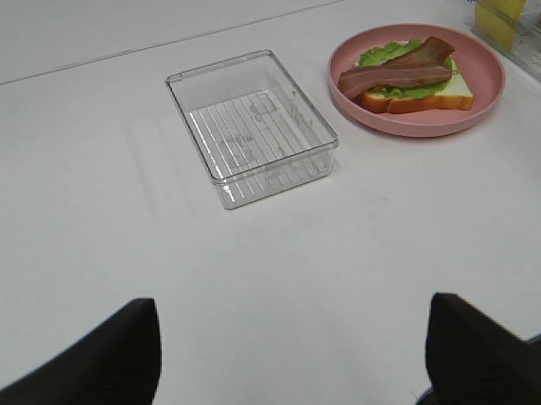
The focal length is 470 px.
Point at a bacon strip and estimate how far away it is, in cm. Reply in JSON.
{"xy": [357, 80], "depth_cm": 55.5}
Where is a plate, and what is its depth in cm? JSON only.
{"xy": [480, 68], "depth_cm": 58.5}
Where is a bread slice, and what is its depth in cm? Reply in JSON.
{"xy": [456, 96], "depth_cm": 54.3}
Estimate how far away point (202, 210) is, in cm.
47.5
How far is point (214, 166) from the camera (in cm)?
51.4
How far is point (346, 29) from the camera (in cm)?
69.2
